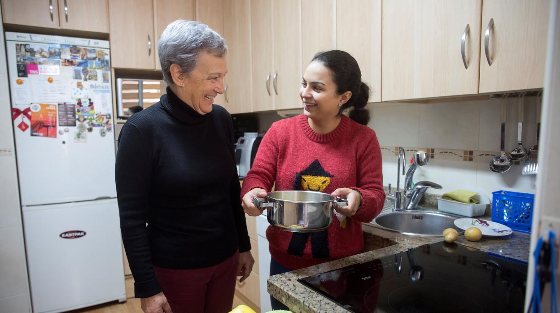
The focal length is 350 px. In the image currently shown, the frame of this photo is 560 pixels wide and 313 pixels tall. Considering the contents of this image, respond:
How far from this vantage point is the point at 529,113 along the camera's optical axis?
4.33 ft

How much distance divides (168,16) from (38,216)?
1.59 metres

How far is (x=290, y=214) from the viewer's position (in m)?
0.84

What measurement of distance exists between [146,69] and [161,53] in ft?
5.24

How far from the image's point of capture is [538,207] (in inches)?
12.2

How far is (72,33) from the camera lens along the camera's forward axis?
229cm

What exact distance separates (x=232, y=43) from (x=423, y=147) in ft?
5.43

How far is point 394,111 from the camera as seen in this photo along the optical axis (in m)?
1.83

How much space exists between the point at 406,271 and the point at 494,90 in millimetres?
646

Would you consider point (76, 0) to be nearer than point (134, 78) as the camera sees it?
Yes

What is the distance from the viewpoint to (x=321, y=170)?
1058 mm

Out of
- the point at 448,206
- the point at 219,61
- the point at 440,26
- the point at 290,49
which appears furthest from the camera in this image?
the point at 290,49

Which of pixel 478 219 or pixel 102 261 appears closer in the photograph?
pixel 478 219

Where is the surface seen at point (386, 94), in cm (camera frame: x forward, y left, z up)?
(146, -45, 26)

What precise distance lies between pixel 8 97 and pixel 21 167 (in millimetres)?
417

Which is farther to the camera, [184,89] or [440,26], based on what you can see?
[440,26]

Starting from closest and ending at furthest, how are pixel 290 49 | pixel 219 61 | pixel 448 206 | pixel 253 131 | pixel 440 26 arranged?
pixel 219 61 < pixel 440 26 < pixel 448 206 < pixel 290 49 < pixel 253 131

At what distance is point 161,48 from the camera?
3.31ft

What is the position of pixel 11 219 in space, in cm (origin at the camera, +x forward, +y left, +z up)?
(209, 162, -38)

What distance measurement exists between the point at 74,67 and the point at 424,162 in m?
2.13

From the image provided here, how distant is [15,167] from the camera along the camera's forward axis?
208 cm

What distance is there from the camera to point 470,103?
150cm

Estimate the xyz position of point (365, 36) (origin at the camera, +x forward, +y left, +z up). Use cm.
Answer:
(153, -38, 53)
